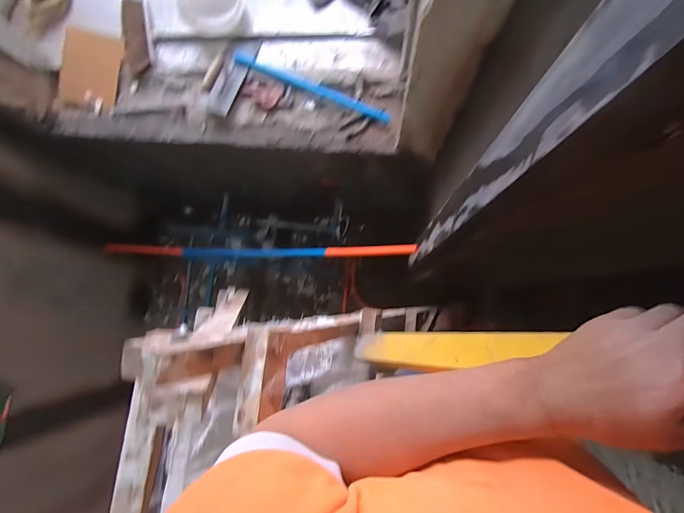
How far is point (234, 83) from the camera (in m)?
1.055
